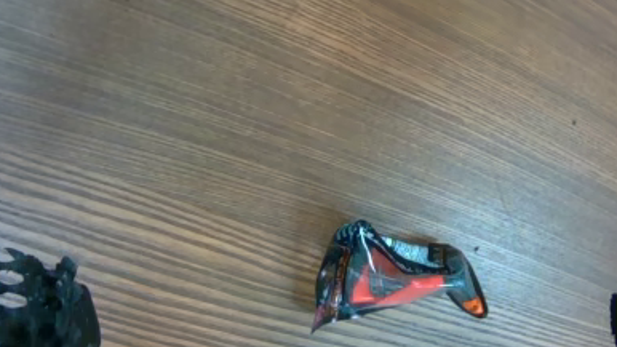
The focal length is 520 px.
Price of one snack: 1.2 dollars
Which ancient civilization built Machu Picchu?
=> Machu Picchu was built by the Inca civilization.
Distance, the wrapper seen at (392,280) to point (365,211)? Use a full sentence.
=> The segment joining the wrapper seen at (392,280) and point (365,211) has a length of 51 mm.
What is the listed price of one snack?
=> 1.2 dollars
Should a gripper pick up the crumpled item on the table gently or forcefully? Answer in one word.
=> Gently
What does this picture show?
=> A crumpled, shiny black and red wrapper lies on a brown wood-grain surface, with dark gripper parts at the edges of the view.
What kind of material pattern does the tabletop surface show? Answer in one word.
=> Woodgrain
